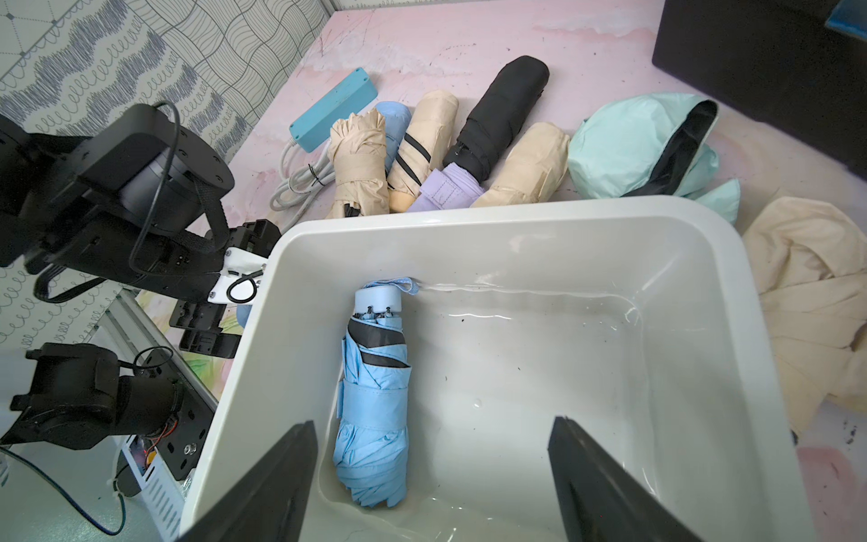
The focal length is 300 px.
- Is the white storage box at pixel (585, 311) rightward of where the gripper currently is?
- Yes
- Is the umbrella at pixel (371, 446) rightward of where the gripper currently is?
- No
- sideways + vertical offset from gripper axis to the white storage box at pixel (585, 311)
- 143 mm to the right and 74 mm down
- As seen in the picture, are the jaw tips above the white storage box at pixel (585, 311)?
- No
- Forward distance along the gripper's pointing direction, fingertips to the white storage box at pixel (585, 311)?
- About 173 mm
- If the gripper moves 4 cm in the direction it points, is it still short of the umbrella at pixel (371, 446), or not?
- Yes
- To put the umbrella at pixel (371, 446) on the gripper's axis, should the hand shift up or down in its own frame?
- Down
